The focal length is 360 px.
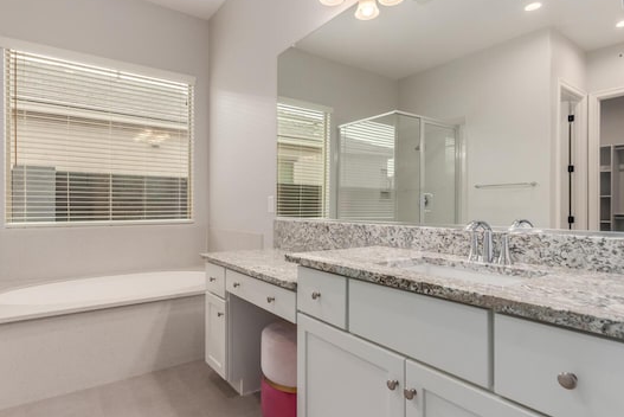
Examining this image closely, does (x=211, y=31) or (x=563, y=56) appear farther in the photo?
(x=211, y=31)

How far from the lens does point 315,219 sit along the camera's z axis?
2167 mm

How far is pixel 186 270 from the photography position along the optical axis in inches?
123

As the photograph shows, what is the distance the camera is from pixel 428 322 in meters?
0.91

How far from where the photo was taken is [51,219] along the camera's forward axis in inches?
106

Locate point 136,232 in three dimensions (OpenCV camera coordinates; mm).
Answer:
(-1537, 210, 3062)

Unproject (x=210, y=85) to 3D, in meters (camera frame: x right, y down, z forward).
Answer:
(-0.99, -1.19, 3.38)

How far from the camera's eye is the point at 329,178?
2.11 meters

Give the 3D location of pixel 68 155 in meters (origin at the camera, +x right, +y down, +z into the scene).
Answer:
(-1.96, -0.42, 2.77)

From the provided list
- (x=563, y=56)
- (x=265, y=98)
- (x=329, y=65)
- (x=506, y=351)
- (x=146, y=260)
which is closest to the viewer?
(x=506, y=351)

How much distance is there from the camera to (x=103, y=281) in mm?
2802

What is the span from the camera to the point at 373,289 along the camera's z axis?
1043 mm

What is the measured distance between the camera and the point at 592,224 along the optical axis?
113 cm

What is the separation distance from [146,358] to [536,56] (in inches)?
101

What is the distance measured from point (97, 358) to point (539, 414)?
2.25 metres

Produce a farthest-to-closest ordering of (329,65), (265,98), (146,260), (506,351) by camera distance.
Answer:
(146,260), (265,98), (329,65), (506,351)

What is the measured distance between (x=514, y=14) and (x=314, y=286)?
46.7 inches

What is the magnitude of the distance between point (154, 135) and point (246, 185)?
111cm

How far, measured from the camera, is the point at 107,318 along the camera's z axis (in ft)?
7.00

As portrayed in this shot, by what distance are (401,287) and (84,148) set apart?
2.91 m

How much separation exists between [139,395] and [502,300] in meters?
2.06

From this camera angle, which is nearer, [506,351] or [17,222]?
[506,351]

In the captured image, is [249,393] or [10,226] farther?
[10,226]
